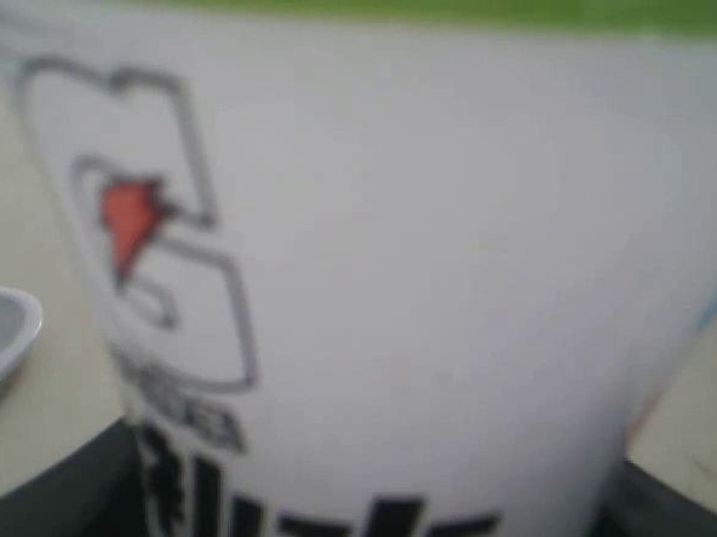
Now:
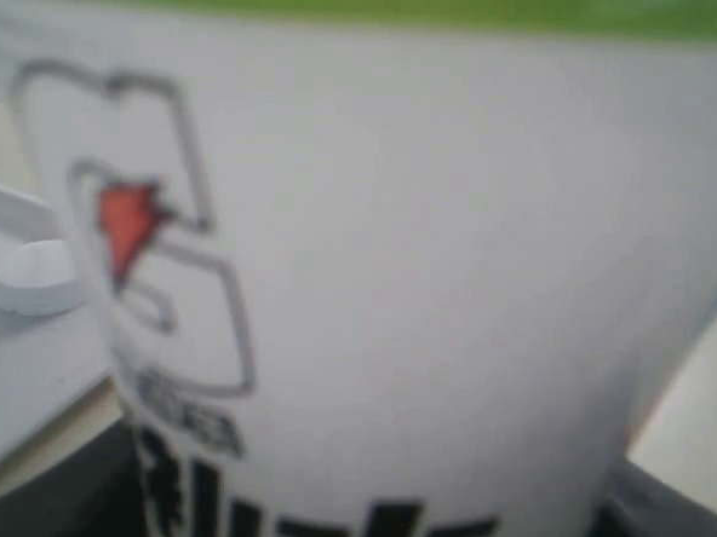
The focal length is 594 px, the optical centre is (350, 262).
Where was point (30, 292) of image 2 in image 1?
out of view
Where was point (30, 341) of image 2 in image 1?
out of view
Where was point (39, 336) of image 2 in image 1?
out of view
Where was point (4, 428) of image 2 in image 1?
out of view
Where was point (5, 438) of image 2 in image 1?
out of view
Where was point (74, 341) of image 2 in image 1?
out of view
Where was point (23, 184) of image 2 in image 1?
out of view
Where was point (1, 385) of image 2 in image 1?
out of view
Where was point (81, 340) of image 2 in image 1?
out of view
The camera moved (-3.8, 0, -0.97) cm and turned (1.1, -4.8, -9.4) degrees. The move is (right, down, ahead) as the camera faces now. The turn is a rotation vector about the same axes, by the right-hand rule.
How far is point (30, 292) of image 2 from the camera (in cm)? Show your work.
Match in image 1: out of view, so can't triangulate
Depth ≈ 24.6 cm
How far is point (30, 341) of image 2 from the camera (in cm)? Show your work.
Match in image 1: out of view, so can't triangulate
Depth ≈ 23.4 cm
